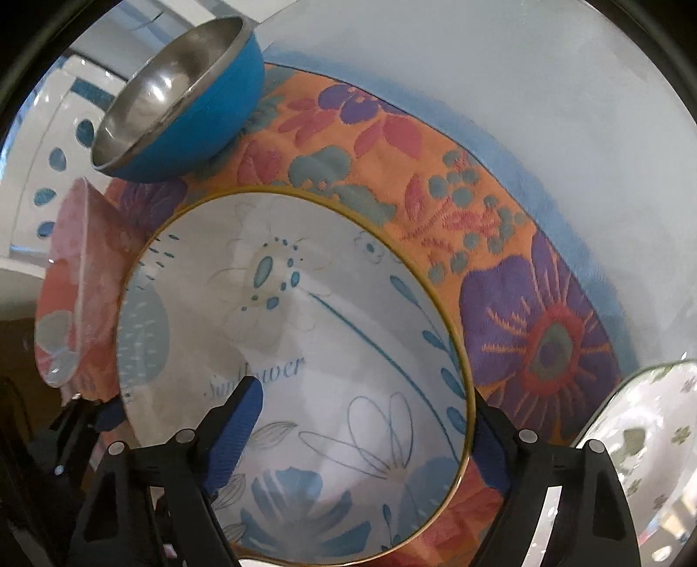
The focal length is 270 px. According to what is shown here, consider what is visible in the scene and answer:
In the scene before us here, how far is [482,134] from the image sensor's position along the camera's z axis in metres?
0.119

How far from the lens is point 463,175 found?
0.120 meters

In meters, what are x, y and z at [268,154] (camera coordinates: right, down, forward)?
(-0.049, -0.092, 0.136)

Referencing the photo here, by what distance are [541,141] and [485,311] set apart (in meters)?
0.119

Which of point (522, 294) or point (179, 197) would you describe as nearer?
point (522, 294)

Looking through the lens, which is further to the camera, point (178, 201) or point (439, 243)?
point (178, 201)

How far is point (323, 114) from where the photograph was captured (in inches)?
5.16

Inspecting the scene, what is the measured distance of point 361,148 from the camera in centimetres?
12.7

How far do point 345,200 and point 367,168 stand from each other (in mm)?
22

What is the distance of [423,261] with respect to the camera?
122 mm

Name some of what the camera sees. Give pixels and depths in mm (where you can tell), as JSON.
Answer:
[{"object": "white perforated rack", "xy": [57, 157]}, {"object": "pale tablecloth", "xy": [545, 109]}, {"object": "bright floral placemat", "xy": [540, 332], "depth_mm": 112}, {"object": "floral orange mat", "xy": [514, 279], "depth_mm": 115}, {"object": "leaf-printed plate", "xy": [649, 445]}]

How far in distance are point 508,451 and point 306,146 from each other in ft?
0.551

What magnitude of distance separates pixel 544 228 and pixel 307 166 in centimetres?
13.4

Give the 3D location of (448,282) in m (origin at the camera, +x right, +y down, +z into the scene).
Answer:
(0.045, -0.012, 0.121)

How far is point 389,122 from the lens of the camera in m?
0.126

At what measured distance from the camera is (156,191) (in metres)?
0.153

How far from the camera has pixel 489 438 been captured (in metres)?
0.071
